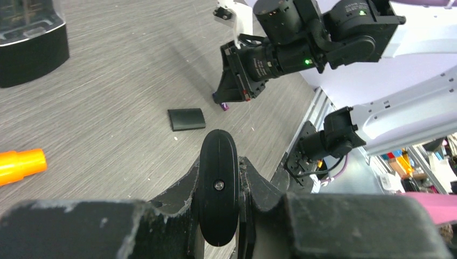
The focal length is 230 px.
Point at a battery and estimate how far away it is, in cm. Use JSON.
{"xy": [223, 106], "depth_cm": 47.0}
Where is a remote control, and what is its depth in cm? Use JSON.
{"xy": [219, 189], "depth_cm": 7.9}
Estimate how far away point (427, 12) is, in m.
0.27
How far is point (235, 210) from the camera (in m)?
0.08
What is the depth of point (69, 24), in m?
0.34
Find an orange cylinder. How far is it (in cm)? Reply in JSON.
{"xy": [20, 164], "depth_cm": 22.9}
